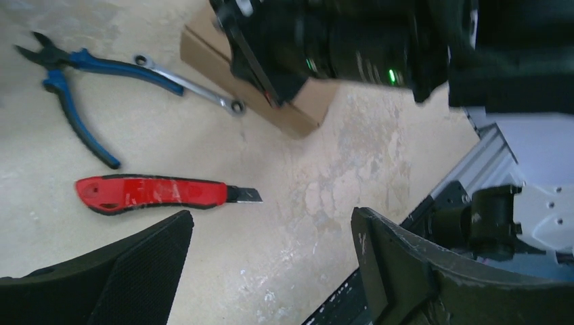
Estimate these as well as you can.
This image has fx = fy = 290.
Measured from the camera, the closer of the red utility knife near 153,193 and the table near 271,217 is the red utility knife.
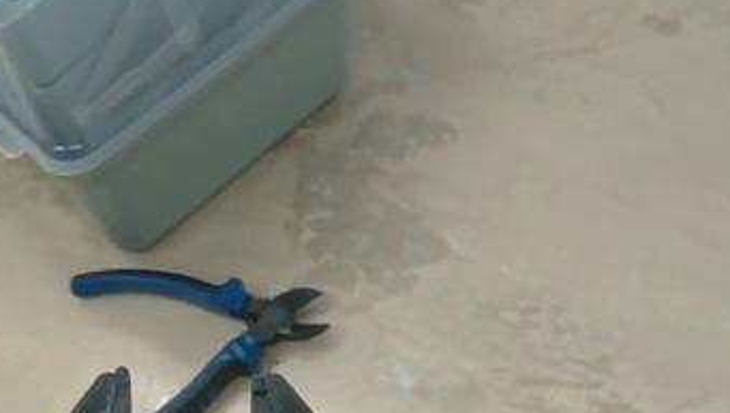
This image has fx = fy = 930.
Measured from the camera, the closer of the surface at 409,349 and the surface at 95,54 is the surface at 95,54.
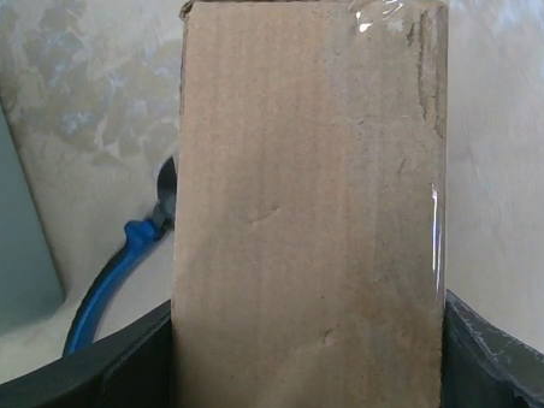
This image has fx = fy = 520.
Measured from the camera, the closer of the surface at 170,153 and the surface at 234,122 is the surface at 234,122.
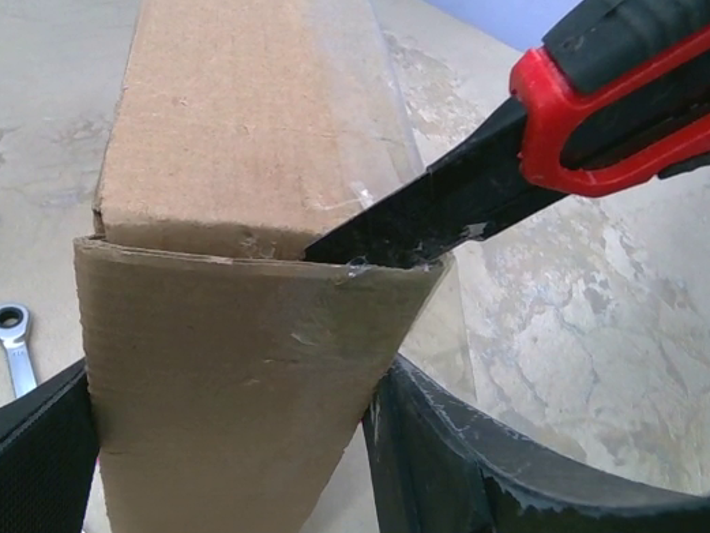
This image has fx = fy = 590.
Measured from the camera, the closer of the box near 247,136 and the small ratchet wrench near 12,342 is the box.
